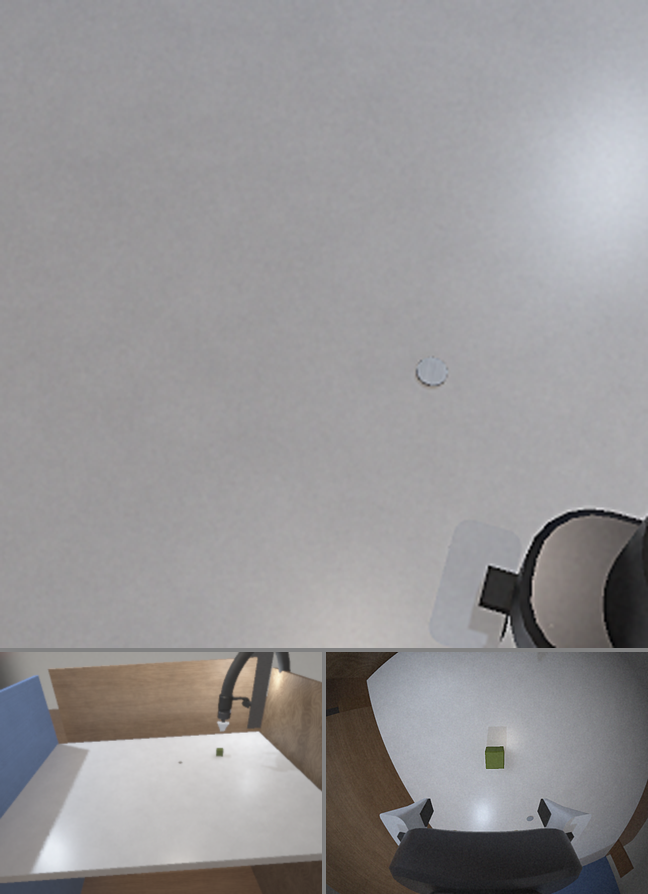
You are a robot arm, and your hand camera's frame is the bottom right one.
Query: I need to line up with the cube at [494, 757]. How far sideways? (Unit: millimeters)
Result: To be in line with the cube at [494, 757], the fingertips should slide 15 mm right.
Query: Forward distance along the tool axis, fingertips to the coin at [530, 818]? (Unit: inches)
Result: The remaining forward travel before the fingers are even with the coin at [530, 818] is 5.7 in.
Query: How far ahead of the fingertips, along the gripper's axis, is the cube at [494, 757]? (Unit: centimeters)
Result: To be level with the cube at [494, 757], the gripper must still advance 11.6 cm.
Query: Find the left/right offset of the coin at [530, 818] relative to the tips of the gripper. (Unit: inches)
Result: Compared with the fingertips, the coin at [530, 818] sits off to the side by 4.7 in right.
